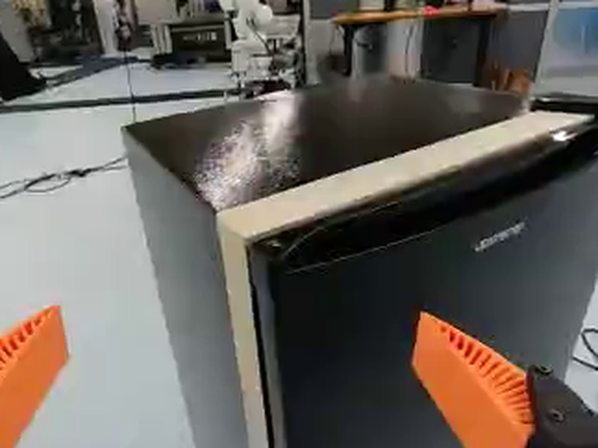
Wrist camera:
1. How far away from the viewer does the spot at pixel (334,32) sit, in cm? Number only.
345.5
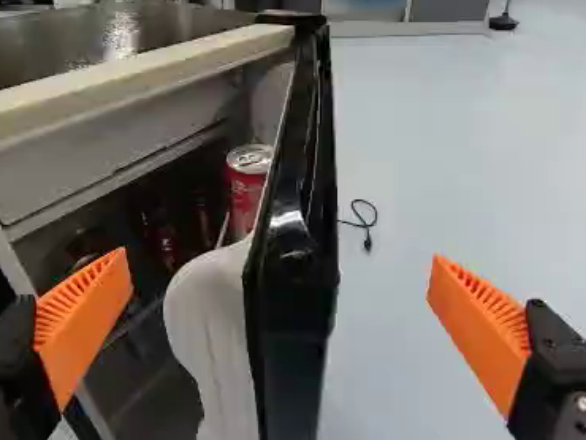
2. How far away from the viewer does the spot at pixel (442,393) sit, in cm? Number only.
94.5
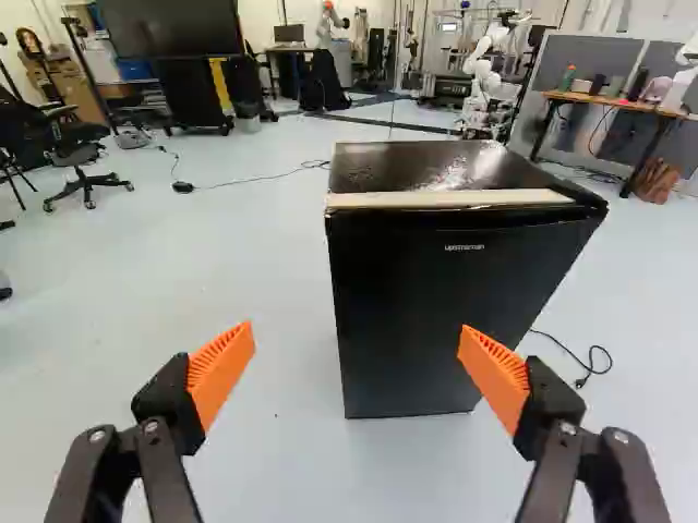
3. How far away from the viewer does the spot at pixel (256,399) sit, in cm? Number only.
95.4
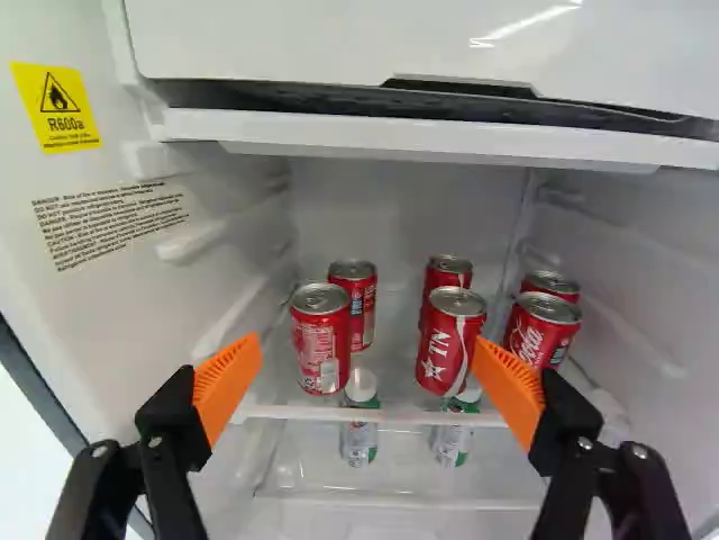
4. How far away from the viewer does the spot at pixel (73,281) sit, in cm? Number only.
12.0
